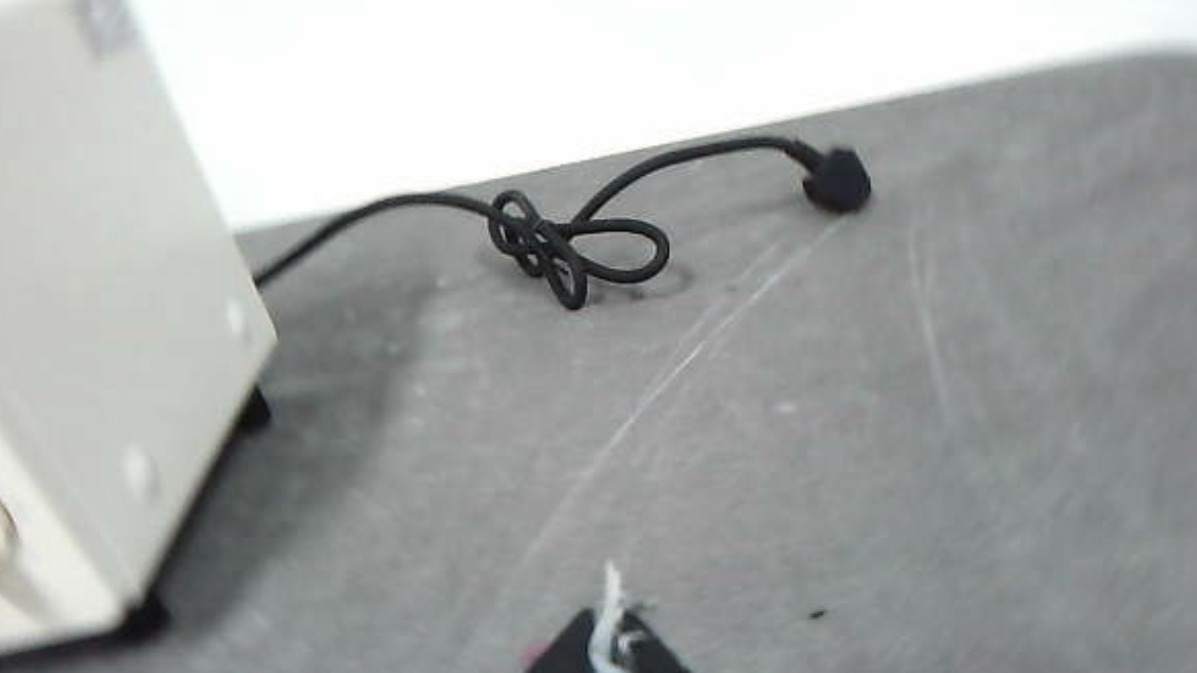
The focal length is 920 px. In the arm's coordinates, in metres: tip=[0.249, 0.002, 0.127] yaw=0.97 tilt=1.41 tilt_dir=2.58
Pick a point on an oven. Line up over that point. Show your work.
Oven: pixel (60, 312)
Where the gripper would land: below the image
Error right in the image: about -0.179 m
Error up in the image: about 0.184 m
Image right, in the arm's axes = (cos(yaw), sin(yaw)) = (cos(0.97), sin(0.97)) = (0.565, 0.825)
Image up, in the arm's axes = (-sin(yaw), cos(yaw)) = (-0.825, 0.565)
Move = error right * image right + error up * image up = -0.179 * (0.565, 0.825) + 0.184 * (-0.825, 0.565) = (-0.253, -0.044) m
Target = tip + move = (0.249, 0.002) + (-0.253, -0.044) = (-0.004, -0.042) m
Length of the move = sqrt((-0.253)^2 + (-0.044)^2) = 0.257 m
Lined up before moving (within 0.02 m)? 0.257 >= 0.02, so no
